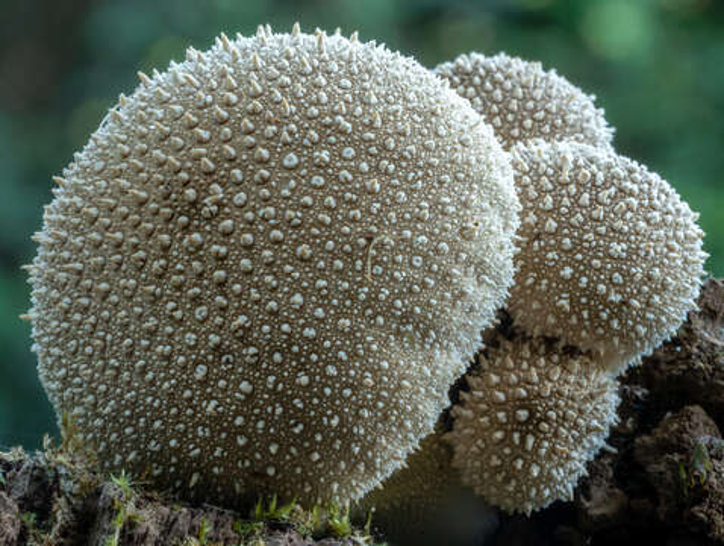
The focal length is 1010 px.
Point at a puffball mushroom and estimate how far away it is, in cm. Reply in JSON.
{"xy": [270, 267], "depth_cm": 8.0}
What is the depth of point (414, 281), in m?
0.082
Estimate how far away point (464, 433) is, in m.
0.092
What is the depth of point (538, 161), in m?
0.095
